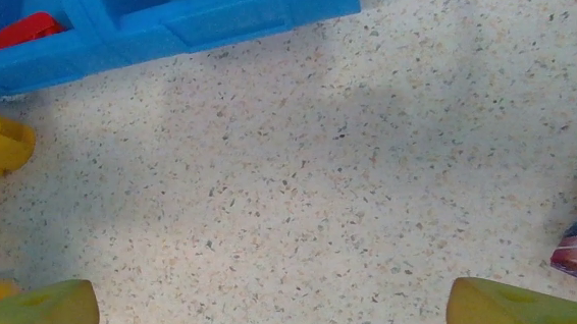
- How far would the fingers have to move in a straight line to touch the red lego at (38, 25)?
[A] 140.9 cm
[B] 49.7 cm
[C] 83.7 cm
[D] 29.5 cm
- [D]
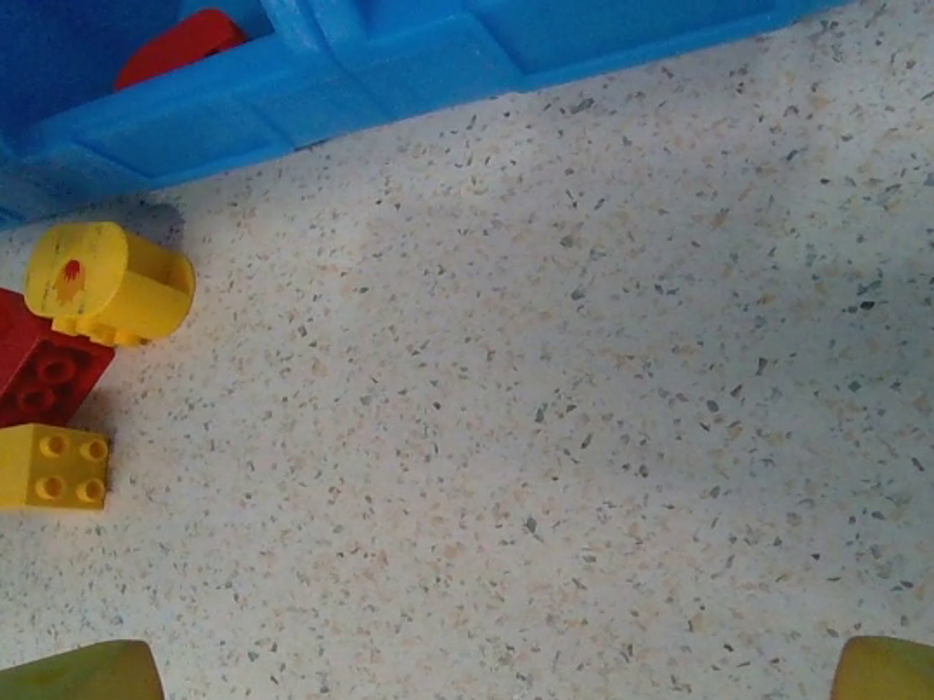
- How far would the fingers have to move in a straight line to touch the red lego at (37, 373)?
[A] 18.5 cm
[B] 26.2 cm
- [B]
